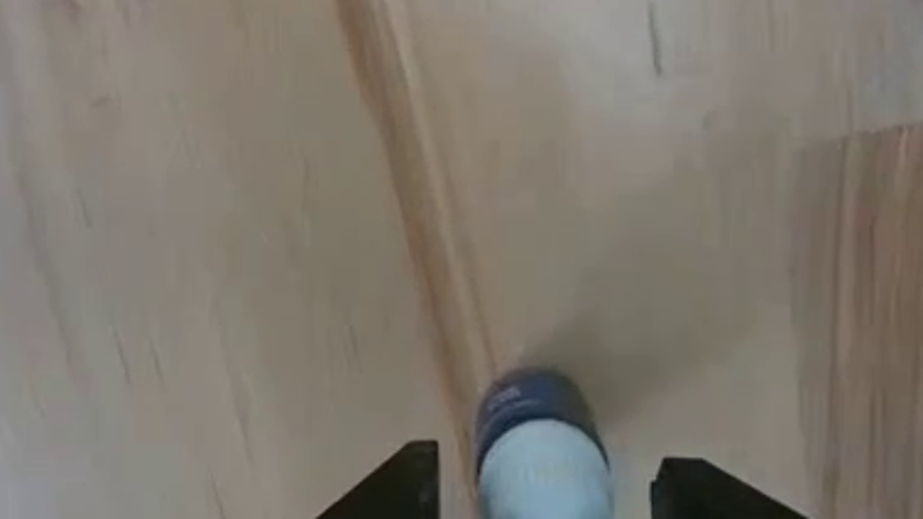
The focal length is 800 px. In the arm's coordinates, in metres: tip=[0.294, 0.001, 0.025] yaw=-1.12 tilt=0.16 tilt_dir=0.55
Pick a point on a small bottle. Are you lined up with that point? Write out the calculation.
Small bottle: at (542, 478)
Spot straight below the gripper: (557, 481)
Offset right in the picture: about -0.003 m
Offset up in the picture: about 0.005 m
Picture right, in the arm's axes = (cos(yaw), sin(yaw)) = (cos(-1.12), sin(-1.12)) = (0.436, -0.900)
Picture up, in the arm's axes = (-sin(yaw), cos(yaw)) = (0.900, 0.436)
Move = offset right * picture right + offset up * picture up = -0.003 * (0.436, -0.900) + 0.005 * (0.900, 0.436) = (0.003, 0.005) m
Target = tip + move = (0.294, 0.001) + (0.003, 0.005) = (0.297, 0.006) m
Distance to move = sqrt(0.003^2 + 0.005^2) = 0.006 m
Lined up (within 0.02 m)? 0.006 < 0.02, so yes
